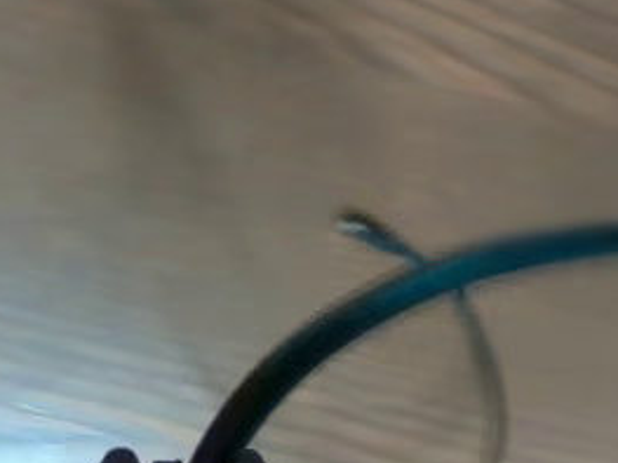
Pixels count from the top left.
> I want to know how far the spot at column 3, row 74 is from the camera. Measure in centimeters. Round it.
30 centimeters
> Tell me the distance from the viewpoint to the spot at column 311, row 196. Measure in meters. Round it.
0.34 meters
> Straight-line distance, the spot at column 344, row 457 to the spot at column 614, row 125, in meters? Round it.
0.21 meters
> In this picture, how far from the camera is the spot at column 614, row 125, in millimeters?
400 millimeters
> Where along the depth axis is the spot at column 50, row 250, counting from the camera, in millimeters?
304 millimeters
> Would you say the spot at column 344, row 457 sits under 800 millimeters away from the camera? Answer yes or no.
Yes
